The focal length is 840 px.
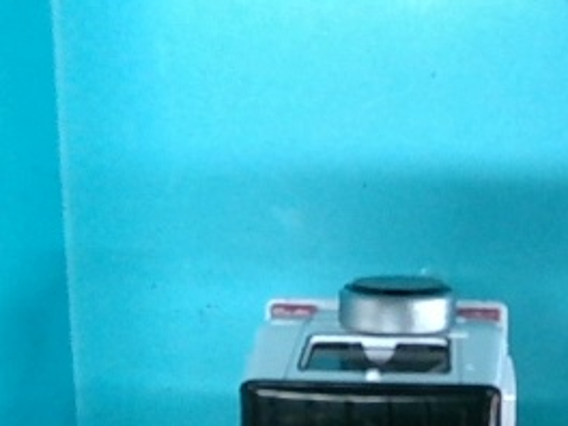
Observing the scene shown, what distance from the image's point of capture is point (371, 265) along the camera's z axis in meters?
0.250

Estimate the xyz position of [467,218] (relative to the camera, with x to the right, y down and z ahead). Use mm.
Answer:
(55, 2, 244)

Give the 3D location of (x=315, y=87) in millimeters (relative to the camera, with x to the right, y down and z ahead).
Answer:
(10, -36, 243)

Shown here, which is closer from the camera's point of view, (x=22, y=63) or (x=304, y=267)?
(x=22, y=63)

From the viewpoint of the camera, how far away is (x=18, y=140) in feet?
0.756

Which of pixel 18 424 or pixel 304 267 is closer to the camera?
pixel 18 424

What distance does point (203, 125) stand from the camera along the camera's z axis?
248 mm

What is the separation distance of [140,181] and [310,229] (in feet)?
0.166

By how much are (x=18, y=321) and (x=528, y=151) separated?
0.484 feet

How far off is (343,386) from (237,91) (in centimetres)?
12.6

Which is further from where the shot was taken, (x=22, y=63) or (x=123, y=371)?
(x=123, y=371)

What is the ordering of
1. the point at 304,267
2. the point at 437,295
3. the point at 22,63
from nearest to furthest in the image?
the point at 437,295 < the point at 22,63 < the point at 304,267

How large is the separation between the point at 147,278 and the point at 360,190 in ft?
0.223

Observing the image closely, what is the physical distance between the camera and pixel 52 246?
0.819 ft

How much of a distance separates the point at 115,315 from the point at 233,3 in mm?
98

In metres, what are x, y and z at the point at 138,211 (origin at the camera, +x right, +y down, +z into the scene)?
(-0.041, 0.000, 0.253)

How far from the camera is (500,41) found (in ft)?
0.768

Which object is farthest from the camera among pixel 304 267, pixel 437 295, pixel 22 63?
pixel 304 267

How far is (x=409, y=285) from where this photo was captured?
163 millimetres

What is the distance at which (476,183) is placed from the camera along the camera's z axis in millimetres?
242

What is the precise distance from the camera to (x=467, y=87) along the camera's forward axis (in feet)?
0.779

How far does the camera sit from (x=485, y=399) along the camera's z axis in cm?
13.3

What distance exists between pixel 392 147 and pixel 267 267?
52mm
